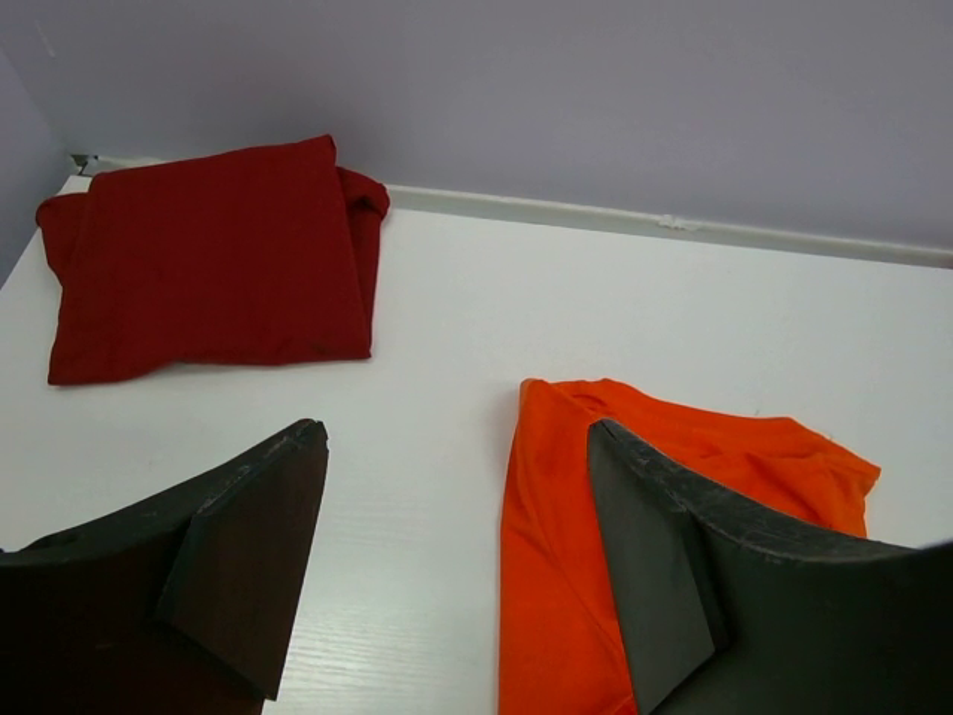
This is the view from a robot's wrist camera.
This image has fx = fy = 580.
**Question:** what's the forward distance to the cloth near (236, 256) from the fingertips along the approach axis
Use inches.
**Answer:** 11.5 in more.

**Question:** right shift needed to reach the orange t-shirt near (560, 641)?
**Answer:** Yes

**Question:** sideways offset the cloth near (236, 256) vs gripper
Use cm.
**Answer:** It comes to 19.6 cm left.

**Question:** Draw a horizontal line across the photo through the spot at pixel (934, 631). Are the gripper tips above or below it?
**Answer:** In the photo, the gripper tips are above the spot at pixel (934, 631).

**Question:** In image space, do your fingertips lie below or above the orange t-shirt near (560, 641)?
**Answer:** In the photo, the fingertips are above the orange t-shirt near (560, 641).

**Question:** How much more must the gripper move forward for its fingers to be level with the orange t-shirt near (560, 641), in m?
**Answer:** Approximately 0.017 m.

